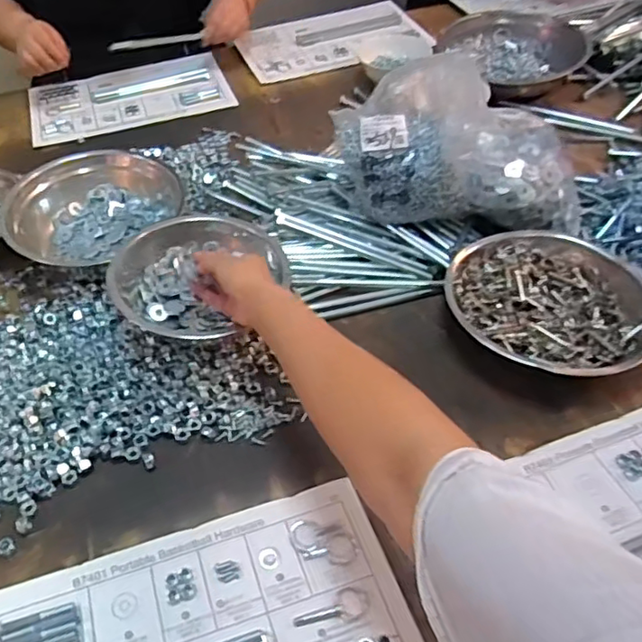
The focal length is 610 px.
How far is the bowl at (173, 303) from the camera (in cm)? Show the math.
Edges: (104, 278), (289, 278)
True size ≈ 22.3 cm
Apparent size = 289 - 104 = 185 px
Distance = focal length * true size / apparent size = 610 * 22.3 / 185 = 73.5 cm
